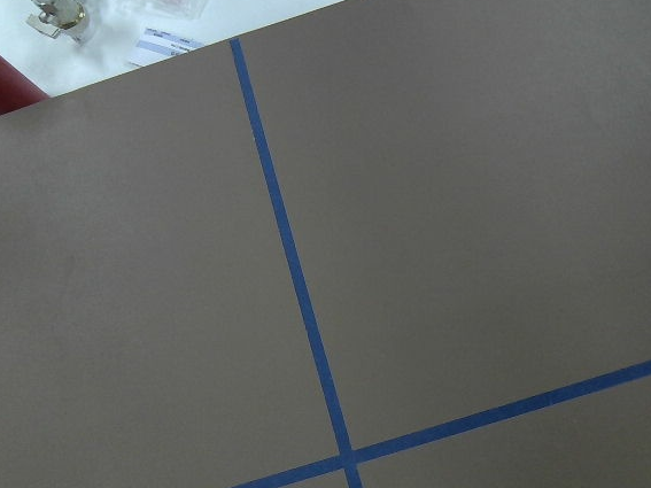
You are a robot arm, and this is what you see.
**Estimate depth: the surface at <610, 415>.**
391 millimetres.

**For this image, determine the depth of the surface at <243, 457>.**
422 millimetres.

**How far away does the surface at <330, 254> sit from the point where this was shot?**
455 millimetres.

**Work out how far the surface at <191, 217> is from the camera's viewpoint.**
483 millimetres.

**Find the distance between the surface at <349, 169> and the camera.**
473 millimetres.

